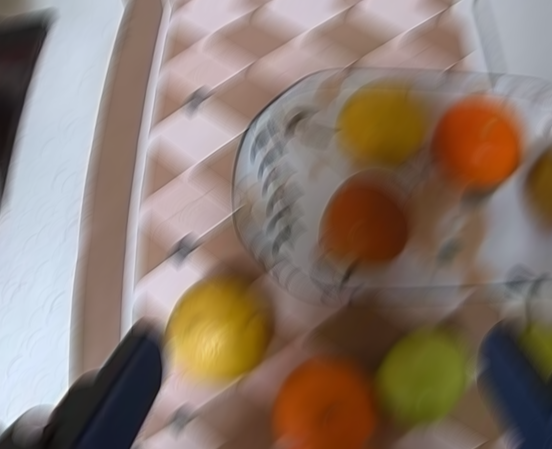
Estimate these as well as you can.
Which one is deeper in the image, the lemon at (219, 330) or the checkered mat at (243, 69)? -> The checkered mat.
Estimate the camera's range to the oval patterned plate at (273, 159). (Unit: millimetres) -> 320 mm.
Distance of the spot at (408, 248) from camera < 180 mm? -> No.
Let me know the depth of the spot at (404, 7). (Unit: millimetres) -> 365 mm.
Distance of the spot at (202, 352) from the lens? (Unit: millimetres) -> 251 mm.
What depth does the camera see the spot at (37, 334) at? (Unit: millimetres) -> 316 mm.
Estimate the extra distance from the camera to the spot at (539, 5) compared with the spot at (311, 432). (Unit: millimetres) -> 117 mm.
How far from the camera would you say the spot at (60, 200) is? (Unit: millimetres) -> 342 mm.
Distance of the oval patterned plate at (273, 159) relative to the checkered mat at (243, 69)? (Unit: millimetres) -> 93 mm.
